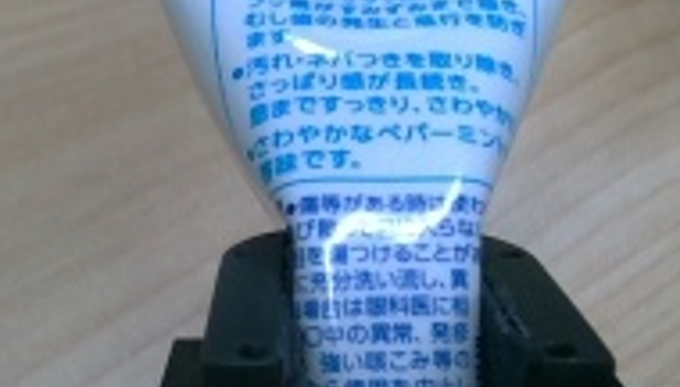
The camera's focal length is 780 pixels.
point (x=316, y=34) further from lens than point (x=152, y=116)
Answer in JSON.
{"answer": false}
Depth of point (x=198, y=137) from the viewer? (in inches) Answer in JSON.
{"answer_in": 8.0}
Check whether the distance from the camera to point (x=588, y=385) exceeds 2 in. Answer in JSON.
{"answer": true}
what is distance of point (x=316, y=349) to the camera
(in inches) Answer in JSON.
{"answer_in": 3.4}
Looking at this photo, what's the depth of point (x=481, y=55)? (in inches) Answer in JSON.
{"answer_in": 3.9}
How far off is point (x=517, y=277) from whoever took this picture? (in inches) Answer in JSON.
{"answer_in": 3.6}
